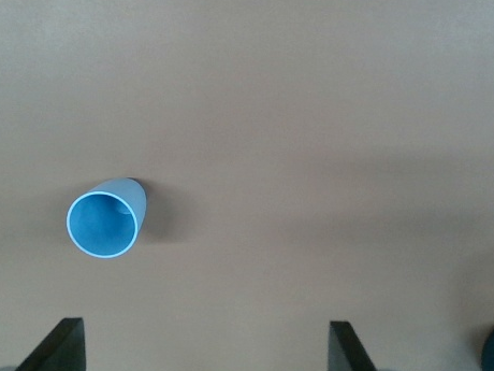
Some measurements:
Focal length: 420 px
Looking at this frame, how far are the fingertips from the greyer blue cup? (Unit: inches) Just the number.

15.9

